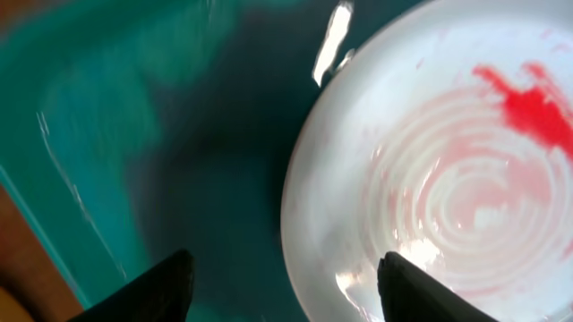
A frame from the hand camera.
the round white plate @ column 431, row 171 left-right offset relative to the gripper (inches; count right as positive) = 3
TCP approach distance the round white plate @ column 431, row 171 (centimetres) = 5
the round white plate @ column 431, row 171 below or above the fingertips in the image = above
